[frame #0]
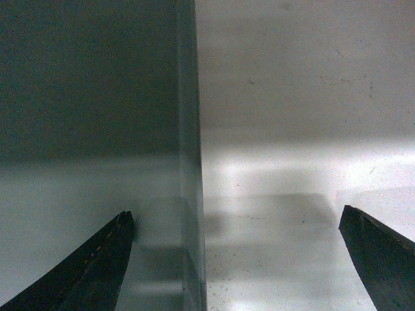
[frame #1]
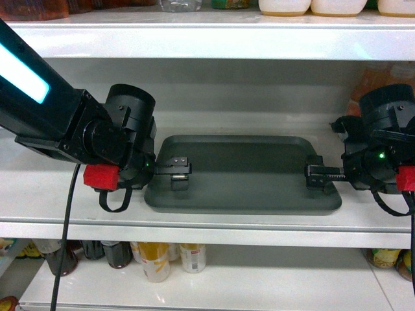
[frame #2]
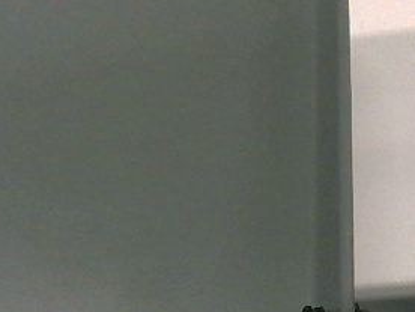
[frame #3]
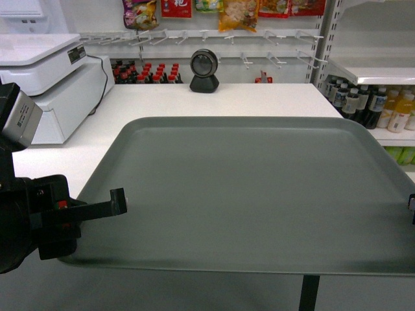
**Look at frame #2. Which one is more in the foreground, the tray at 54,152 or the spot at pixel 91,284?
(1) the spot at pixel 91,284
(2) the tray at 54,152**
1

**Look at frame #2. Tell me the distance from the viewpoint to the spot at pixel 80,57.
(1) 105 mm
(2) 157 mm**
2

